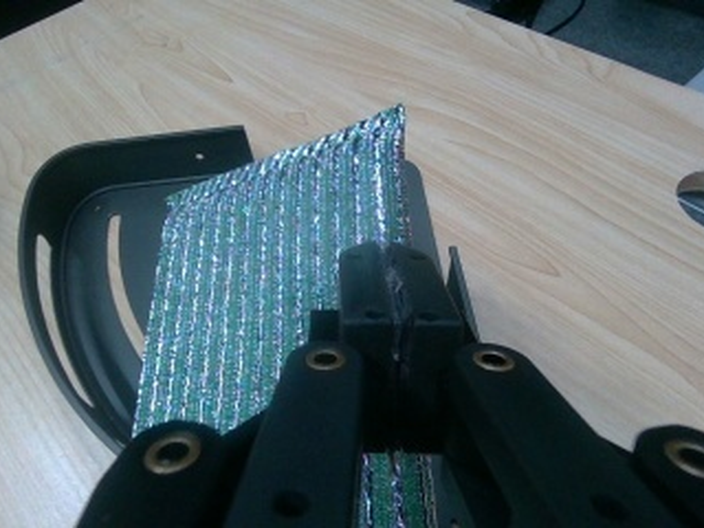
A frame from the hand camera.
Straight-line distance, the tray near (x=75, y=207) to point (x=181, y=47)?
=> 0.187m
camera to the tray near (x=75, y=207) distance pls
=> 0.294m
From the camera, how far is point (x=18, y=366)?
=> 0.240m
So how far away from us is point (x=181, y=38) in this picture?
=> 0.410m
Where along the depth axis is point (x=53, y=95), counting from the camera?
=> 0.375m
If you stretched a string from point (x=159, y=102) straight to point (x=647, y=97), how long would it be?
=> 0.349m
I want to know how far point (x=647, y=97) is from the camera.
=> 0.328m
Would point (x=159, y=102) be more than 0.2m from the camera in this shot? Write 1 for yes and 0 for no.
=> 1
